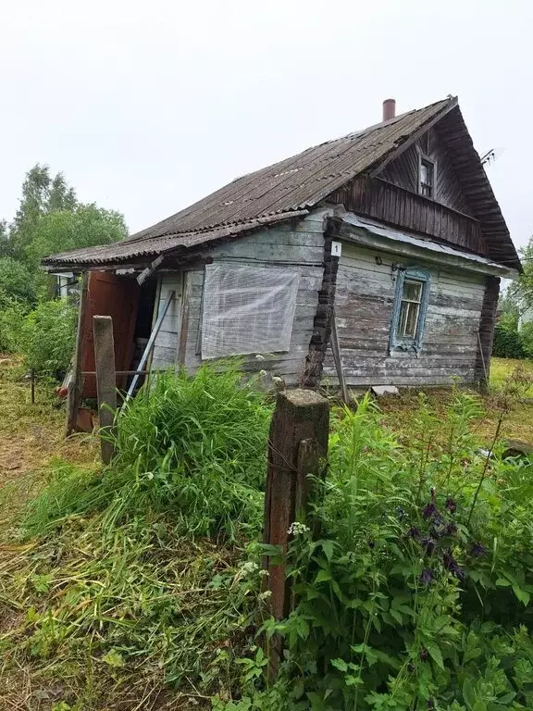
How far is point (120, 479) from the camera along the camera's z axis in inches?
119

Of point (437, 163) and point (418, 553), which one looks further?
point (437, 163)

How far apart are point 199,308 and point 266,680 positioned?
4.61 meters

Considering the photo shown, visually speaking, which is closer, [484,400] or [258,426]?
[258,426]

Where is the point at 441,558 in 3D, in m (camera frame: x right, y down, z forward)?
(0.62, 0.72, 1.47)

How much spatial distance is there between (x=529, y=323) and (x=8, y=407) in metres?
20.8

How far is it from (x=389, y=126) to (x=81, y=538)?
32.5ft

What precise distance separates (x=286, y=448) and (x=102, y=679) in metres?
1.40

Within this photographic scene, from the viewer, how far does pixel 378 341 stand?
8664 millimetres

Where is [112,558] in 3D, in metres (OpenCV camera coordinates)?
(-0.92, 1.21, 2.48)

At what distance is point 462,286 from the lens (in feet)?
34.2

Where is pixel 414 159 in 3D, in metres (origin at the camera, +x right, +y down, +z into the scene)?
(3.10, -4.11, 8.72)

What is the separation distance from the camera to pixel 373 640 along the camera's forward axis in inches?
59.2

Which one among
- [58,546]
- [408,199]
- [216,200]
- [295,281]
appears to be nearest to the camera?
[58,546]

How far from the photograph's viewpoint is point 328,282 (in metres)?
7.25

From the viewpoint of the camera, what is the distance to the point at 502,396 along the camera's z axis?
1.89 m

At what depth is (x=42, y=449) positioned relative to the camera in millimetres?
4688

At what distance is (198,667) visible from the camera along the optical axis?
74.4 inches

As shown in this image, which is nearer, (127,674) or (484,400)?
(127,674)

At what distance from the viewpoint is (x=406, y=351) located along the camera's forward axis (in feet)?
30.5

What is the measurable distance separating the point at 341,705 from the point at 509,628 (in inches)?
28.5

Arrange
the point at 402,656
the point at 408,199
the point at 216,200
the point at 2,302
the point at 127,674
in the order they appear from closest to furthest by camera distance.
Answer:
the point at 402,656 → the point at 127,674 → the point at 408,199 → the point at 216,200 → the point at 2,302

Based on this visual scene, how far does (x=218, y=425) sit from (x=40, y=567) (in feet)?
4.60
